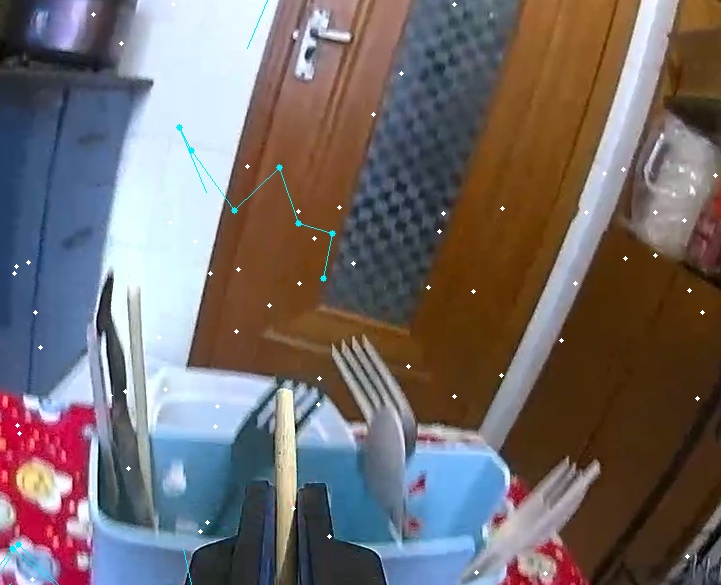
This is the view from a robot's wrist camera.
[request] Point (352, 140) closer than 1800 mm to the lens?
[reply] Yes.
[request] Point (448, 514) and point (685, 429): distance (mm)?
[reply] Best guess: 787 mm.
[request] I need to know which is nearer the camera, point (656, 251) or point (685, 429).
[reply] The nearer one is point (685, 429).
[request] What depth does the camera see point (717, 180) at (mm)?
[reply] It's 1012 mm away.
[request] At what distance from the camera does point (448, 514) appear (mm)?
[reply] Close to 277 mm.
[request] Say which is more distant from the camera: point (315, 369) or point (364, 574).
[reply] Point (315, 369), I'd say.
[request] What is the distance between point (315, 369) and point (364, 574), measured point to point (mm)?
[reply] I'd say 1431 mm.
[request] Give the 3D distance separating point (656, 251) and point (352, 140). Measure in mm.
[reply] Roughly 749 mm in a straight line.
